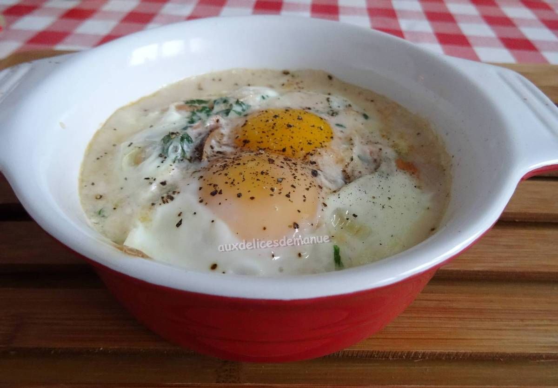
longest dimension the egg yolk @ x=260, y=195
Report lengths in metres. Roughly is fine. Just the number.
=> 0.04
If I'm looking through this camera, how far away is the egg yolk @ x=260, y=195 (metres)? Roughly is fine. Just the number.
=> 0.21
